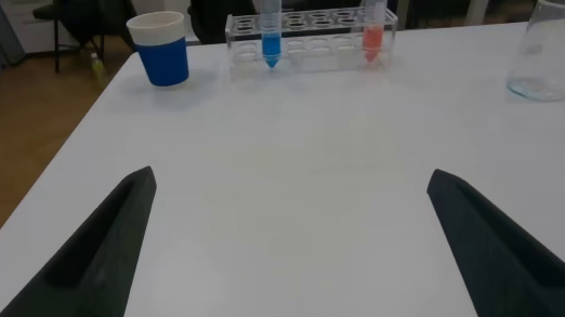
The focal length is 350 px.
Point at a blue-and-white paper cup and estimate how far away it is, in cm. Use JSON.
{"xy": [156, 27], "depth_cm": 44.7}
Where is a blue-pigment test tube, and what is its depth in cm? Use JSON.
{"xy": [268, 39], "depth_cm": 50.0}
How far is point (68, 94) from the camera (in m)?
2.24
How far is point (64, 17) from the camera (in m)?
2.24
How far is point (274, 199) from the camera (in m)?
0.33
